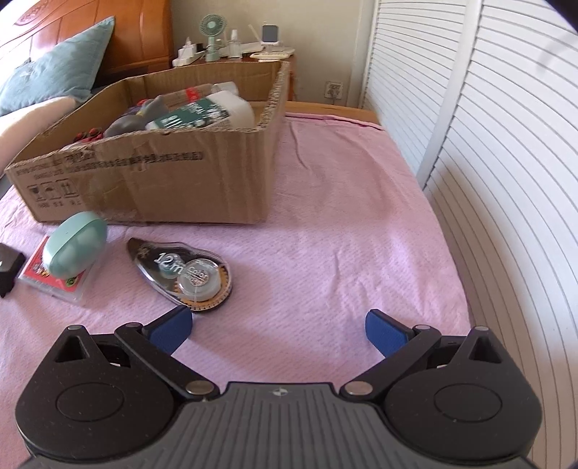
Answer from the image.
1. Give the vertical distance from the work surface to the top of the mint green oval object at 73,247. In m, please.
It reaches 0.036 m.
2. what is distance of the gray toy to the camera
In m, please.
The depth is 0.216 m.
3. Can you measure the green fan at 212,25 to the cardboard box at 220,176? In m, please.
They're about 1.016 m apart.
